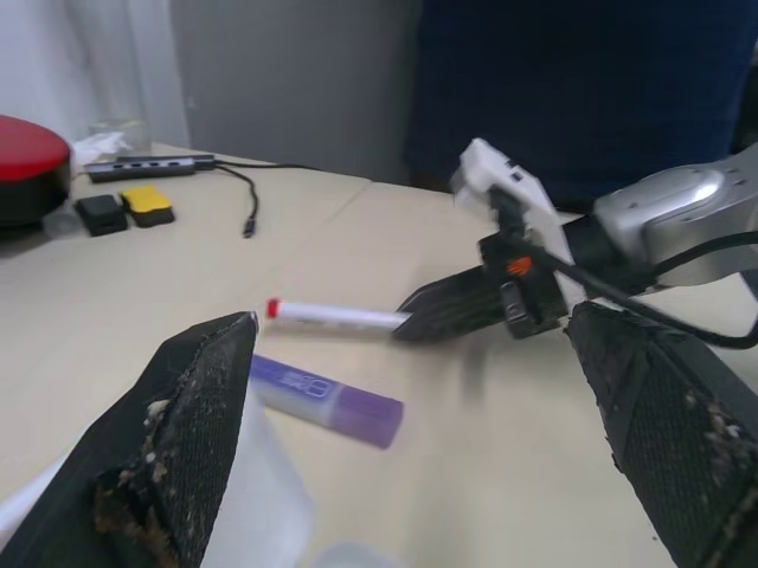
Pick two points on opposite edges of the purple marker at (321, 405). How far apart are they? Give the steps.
Actual span ~ 2.4 cm
Endpoints: (315, 423), (330, 380)
Span in pixels = sqrt((330 - 315)**2 + (423 - 380)**2) = 46 px
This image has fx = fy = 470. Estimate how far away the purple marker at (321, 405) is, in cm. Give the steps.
Depth = focal length * actual span / span in pixels = 470 * 2.4 / 46 = 24.5 cm
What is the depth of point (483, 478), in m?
0.225
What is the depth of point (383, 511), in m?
0.207
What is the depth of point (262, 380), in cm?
25.8
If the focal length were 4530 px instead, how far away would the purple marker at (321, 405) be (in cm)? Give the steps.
Depth = focal length * actual span / span in pixels = 4530 * 2.4 / 46 = 236.3 cm
